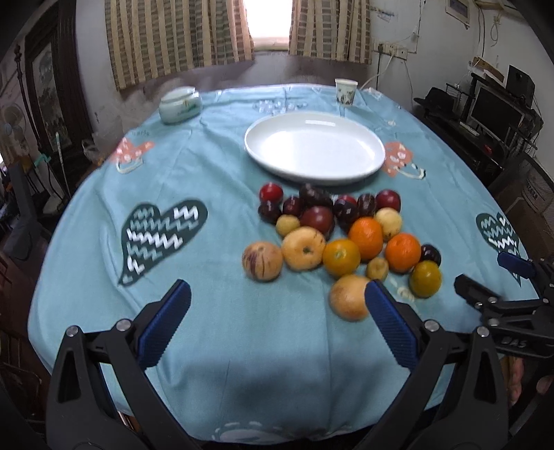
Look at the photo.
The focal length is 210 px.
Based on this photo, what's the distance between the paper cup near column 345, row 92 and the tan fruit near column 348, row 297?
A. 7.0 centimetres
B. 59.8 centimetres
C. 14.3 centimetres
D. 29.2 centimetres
B
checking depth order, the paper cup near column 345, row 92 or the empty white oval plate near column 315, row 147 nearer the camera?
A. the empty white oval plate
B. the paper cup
A
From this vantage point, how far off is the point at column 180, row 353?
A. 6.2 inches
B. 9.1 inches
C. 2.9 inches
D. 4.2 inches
A
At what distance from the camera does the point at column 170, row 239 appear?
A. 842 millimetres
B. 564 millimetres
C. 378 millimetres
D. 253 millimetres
D
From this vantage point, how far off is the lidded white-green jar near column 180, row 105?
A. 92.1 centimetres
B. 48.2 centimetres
B
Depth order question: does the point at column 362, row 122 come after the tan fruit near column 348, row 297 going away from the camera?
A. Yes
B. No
A
